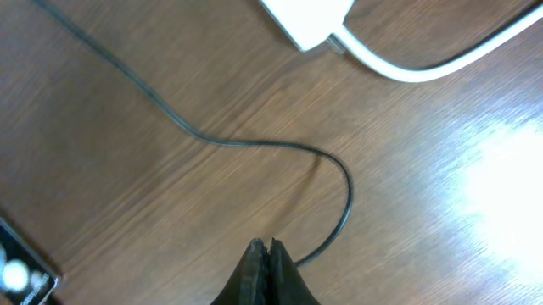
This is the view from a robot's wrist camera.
depth at the point at <78, 146> = 31 centimeters
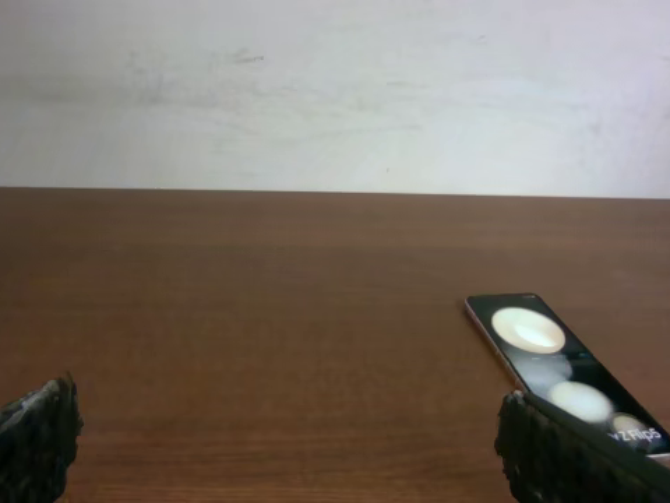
depth at the point at <0, 306> = 38 centimeters
